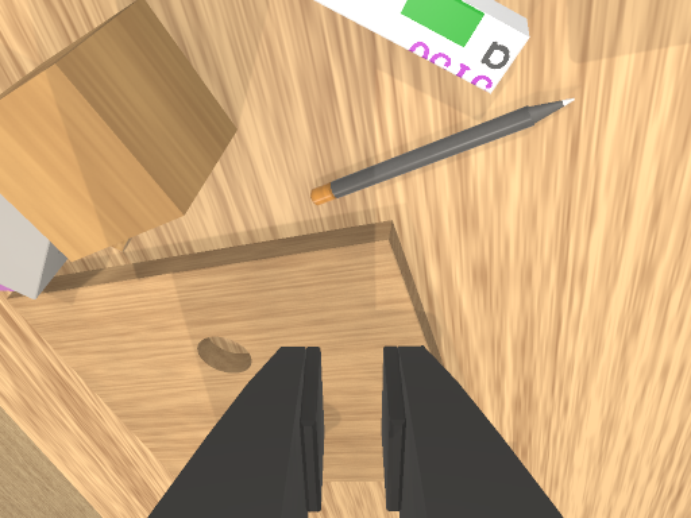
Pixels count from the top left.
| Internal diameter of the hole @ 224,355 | 1.1 inches |
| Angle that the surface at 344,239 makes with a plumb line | 1 degree |
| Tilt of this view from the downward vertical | 43 degrees |
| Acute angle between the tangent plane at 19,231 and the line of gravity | 90 degrees |
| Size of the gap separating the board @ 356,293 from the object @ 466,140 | 0.7 inches |
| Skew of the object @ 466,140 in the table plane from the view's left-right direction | 30 degrees |
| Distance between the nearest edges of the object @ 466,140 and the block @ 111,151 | 1.4 inches |
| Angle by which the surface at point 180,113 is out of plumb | 0 degrees |
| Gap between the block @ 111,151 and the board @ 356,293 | 1.7 inches |
